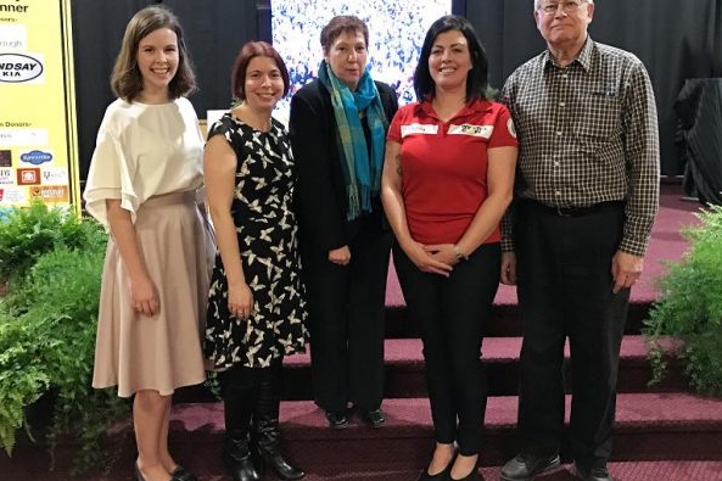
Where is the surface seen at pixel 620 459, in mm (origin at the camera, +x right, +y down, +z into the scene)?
(961, 812, 2570)

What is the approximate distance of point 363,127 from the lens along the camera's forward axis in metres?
2.24

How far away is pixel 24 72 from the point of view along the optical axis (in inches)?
179

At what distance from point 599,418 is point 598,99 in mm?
1009

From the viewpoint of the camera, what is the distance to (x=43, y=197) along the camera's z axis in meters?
4.73

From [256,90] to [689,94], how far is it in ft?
14.3

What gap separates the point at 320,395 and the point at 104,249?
4.30 feet

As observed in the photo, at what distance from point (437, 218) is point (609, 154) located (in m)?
0.54

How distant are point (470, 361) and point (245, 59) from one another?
115cm

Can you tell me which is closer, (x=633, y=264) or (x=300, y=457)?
(x=633, y=264)

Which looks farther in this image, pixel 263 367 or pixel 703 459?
pixel 703 459

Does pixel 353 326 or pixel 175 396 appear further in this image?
pixel 175 396

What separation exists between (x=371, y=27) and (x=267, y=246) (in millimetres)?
3724

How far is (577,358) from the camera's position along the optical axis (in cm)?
222

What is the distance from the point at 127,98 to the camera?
2.06m

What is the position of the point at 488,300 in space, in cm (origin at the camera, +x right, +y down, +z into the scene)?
(40, 18, 214)

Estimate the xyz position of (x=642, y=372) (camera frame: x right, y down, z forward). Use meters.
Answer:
(1.14, 0.53, 2.81)

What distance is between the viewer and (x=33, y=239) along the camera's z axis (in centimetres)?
299

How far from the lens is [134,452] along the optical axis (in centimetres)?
250

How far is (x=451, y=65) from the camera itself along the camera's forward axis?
6.67 ft

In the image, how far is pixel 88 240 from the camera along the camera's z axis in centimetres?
312
